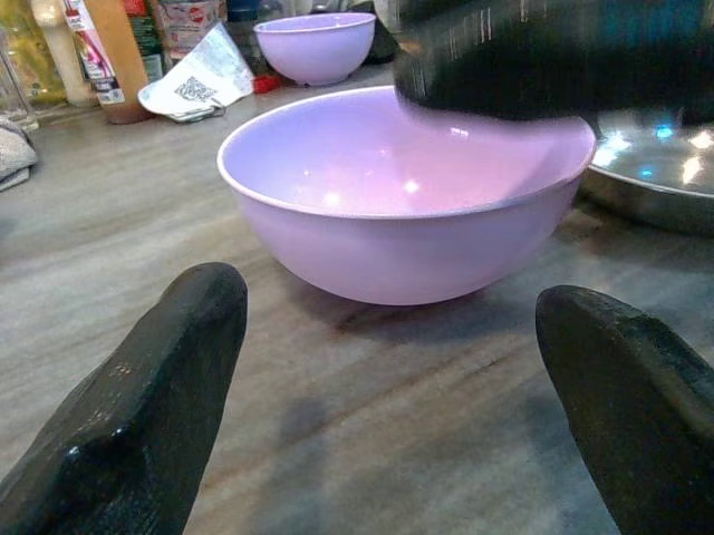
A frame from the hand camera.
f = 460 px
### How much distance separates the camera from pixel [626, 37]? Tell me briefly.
From the viewpoint of this photo, pixel [626, 37] is 73 mm away.

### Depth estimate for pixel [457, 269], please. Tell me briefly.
From the viewpoint of this photo, pixel [457, 269] is 141 mm away.

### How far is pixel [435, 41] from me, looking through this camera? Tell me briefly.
Pixel [435, 41] has a depth from the camera of 83 mm.

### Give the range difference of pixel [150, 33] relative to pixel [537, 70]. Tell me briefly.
From the camera, pixel [150, 33] is more distant than pixel [537, 70] by 399 mm.

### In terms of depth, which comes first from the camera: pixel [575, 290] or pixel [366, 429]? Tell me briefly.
Checking pixel [575, 290] against pixel [366, 429], the one with less depth is pixel [575, 290].

